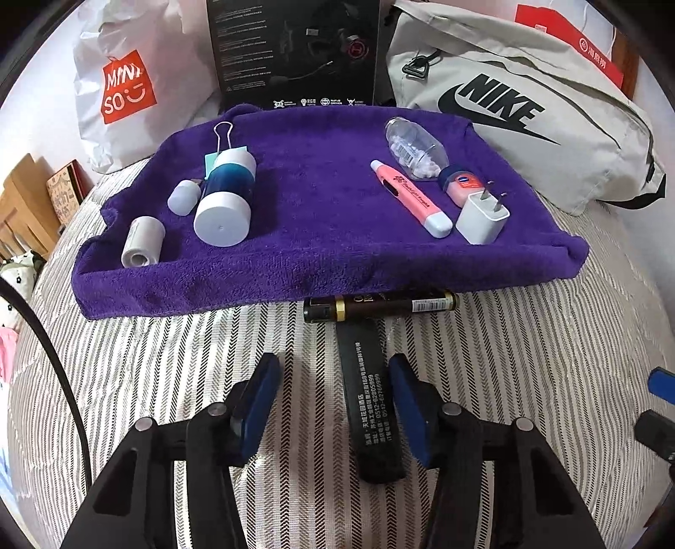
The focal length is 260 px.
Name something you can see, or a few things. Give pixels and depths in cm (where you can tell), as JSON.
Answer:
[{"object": "white Miniso bag", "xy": [127, 85]}, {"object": "blue-and-white bottle", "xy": [226, 199], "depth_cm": 13.6}, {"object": "white charger plug", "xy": [481, 218], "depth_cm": 14.2}, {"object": "pink tin", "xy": [462, 186], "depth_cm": 16.9}, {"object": "purple towel", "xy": [321, 254], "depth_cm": 11.2}, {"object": "clear bottle", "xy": [416, 148]}]

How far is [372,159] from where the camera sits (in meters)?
0.212

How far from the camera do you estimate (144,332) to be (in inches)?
5.20

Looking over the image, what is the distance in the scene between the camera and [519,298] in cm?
14.3

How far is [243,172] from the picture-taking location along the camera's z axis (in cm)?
15.8

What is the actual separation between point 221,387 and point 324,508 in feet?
0.256

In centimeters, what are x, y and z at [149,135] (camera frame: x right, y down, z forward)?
(-24.1, -20.6, 22.7)

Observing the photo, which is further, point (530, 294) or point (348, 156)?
point (348, 156)

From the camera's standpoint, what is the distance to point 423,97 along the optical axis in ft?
0.781

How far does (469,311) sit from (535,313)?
0.189 ft

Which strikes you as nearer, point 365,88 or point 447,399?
point 447,399

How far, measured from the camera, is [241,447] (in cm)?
6.5

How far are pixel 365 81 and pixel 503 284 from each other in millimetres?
302

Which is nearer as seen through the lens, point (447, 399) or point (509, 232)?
point (447, 399)

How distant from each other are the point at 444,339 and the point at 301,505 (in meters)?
0.112

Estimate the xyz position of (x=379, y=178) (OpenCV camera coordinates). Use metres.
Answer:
(0.036, -0.091, 0.190)

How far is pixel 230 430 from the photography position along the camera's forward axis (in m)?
0.070

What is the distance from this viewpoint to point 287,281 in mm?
119
